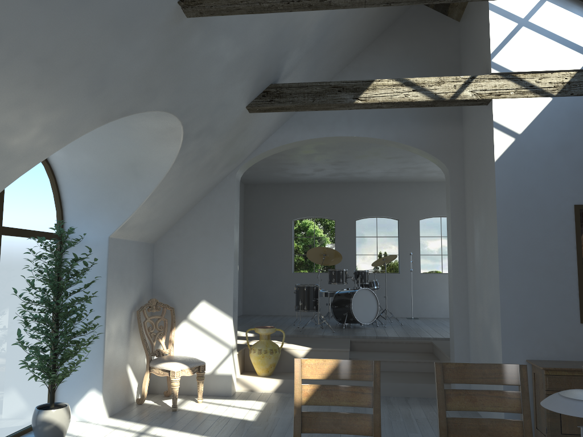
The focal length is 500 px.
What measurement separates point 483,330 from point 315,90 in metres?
2.94

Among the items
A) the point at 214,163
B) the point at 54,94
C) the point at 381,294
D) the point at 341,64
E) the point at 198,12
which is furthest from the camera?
the point at 381,294

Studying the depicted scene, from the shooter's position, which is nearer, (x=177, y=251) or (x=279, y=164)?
(x=177, y=251)

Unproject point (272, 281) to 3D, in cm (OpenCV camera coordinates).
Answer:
(-41, 141, 1124)

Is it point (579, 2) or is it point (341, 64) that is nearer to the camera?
point (579, 2)

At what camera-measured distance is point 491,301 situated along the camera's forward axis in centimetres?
479

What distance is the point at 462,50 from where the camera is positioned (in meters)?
5.96

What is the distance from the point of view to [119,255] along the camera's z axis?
211 inches

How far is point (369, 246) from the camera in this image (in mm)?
11170

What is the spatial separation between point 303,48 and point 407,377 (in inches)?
163

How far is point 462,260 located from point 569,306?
148 cm

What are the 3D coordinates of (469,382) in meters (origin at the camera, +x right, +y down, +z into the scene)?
(0.93, 0.86, 2.65)

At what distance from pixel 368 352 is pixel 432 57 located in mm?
4108

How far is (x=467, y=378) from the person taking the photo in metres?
2.65

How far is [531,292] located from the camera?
14.7 feet

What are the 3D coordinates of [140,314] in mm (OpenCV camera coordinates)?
(-1754, 1117, 5881)

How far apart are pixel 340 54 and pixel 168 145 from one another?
234 cm

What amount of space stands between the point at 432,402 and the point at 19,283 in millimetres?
4501

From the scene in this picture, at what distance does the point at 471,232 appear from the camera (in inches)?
220

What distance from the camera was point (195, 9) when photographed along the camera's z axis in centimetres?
315

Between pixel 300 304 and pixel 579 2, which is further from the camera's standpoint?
pixel 300 304

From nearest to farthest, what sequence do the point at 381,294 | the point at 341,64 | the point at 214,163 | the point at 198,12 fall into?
the point at 198,12
the point at 214,163
the point at 341,64
the point at 381,294

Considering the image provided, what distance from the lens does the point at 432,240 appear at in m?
11.0
